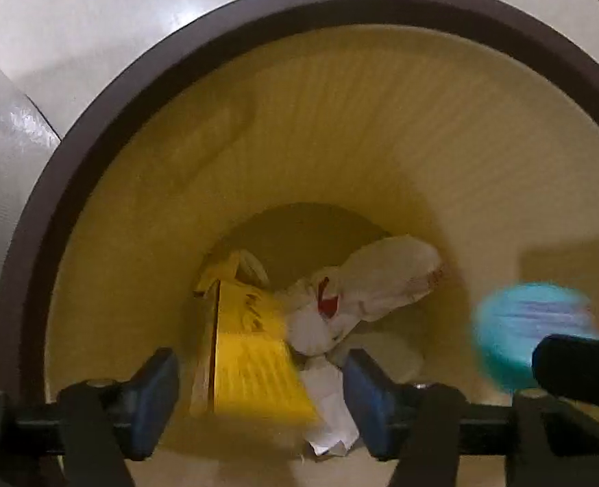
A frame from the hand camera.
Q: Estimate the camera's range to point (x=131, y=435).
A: 9.3 cm
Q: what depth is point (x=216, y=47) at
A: 14.0 cm
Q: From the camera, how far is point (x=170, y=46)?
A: 13.4 cm
